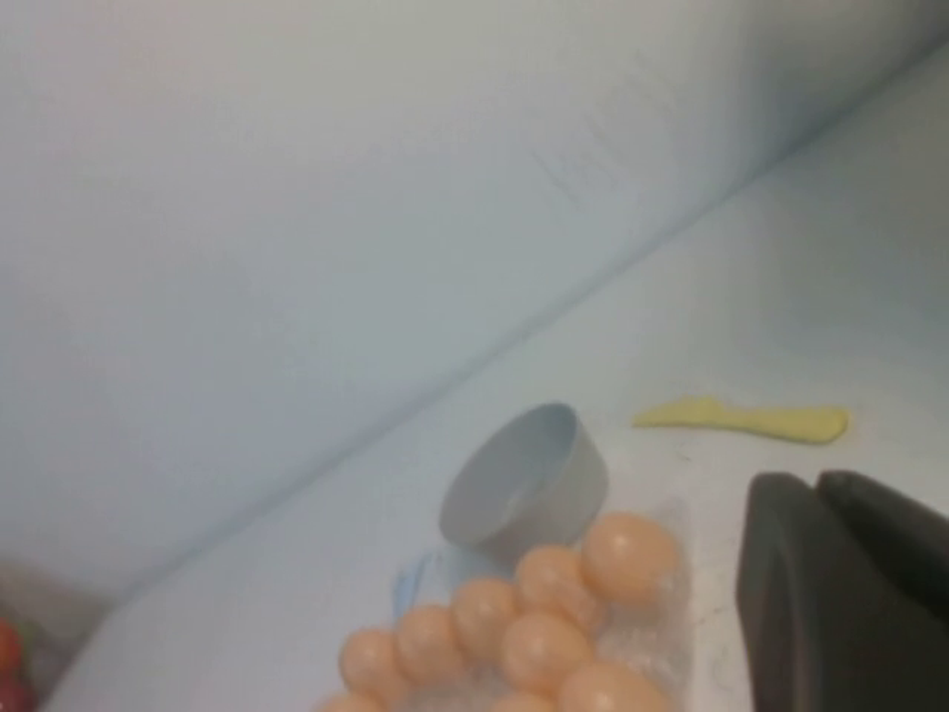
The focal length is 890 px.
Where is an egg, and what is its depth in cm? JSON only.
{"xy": [630, 559], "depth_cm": 44.4}
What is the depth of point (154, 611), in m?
1.154
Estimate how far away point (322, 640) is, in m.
0.725
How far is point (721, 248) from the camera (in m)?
0.708
